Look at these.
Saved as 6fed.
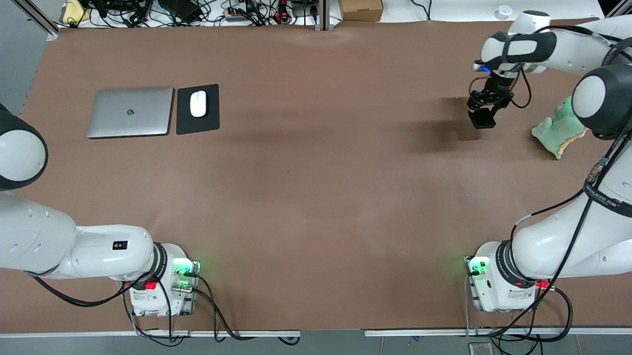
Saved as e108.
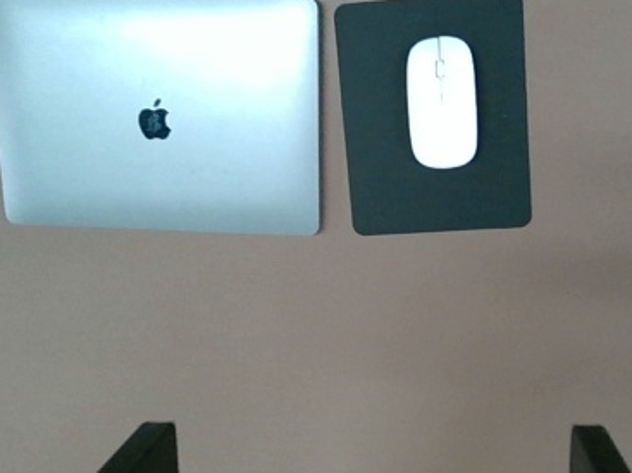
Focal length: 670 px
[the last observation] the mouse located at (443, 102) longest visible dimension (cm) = 11.4
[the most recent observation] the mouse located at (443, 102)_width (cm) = 6.0
